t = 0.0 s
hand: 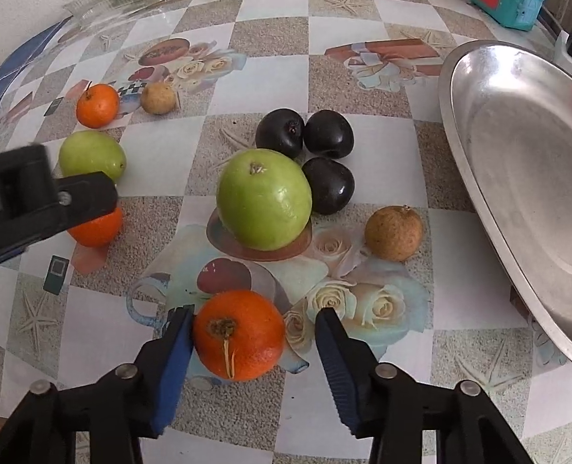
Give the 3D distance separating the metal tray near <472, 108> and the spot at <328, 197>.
12.8 centimetres
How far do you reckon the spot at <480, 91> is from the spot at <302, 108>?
13.2 centimetres
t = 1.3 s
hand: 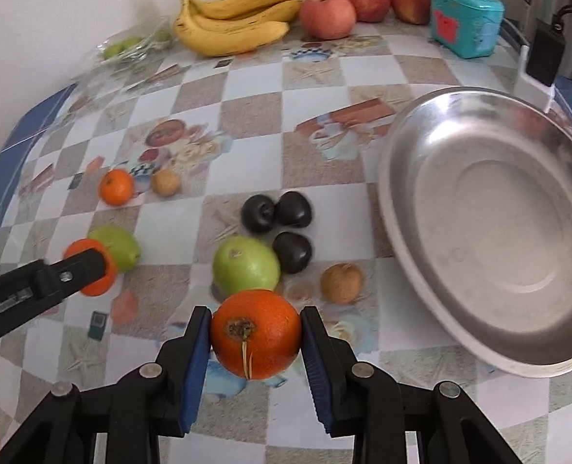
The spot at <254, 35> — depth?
32.2 centimetres
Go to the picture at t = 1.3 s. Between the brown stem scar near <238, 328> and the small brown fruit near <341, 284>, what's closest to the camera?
the brown stem scar
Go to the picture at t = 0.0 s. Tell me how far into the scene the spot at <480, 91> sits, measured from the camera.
16.2 centimetres
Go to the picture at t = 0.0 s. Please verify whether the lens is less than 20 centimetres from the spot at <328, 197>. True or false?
true
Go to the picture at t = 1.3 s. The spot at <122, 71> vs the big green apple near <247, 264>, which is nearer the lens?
the big green apple near <247, 264>
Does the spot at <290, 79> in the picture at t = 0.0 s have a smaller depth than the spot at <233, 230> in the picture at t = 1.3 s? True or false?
true
